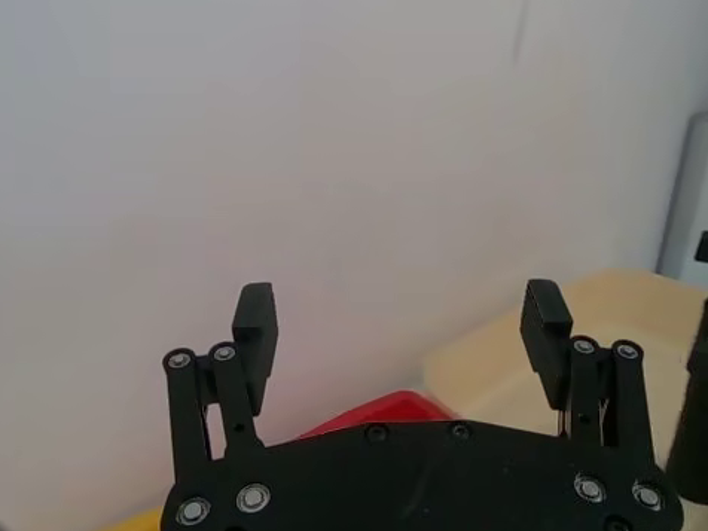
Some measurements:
- Okay, the spot at pixel (2,164) versus the spot at pixel (424,124): which one's closer to the camera? Answer in a sentence.
- The spot at pixel (2,164) is nearer the lens.
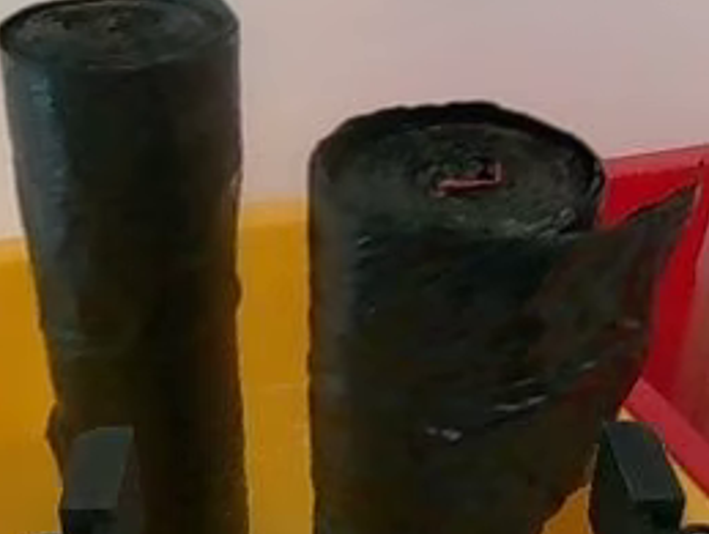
- Okay, the spot at pixel (157,464) versus the spot at pixel (428,439): which one's closer to the camera? Answer in a sentence.
- The spot at pixel (428,439) is nearer the lens.
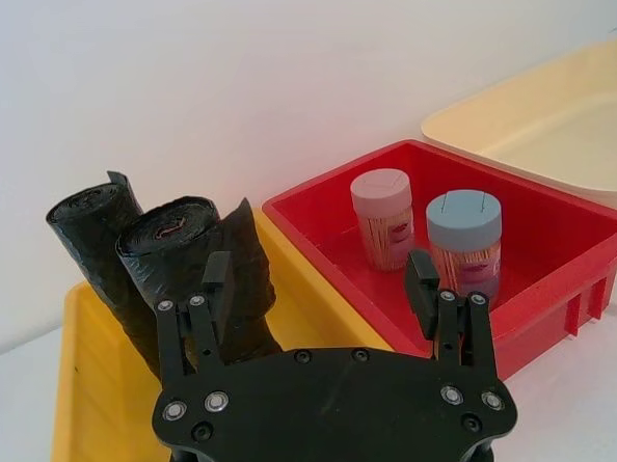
- Okay, the spot at pixel (25,57) versus the spot at pixel (580,164): which one's closer to the camera? Answer in a sentence.
- The spot at pixel (25,57) is nearer the lens.
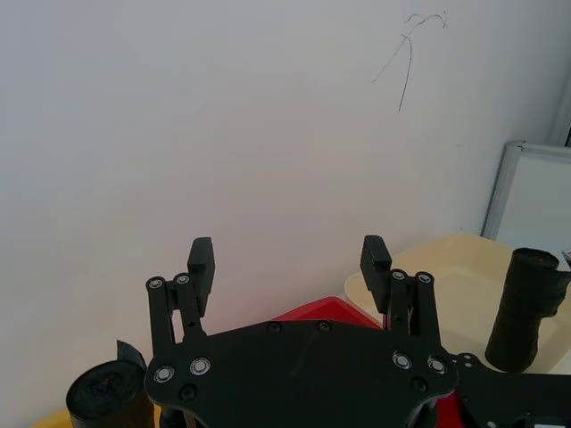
- Okay, the spot at pixel (315,402) versus the spot at pixel (446,84): which one's closer to the camera? Answer in a sentence.
- The spot at pixel (315,402) is nearer the lens.
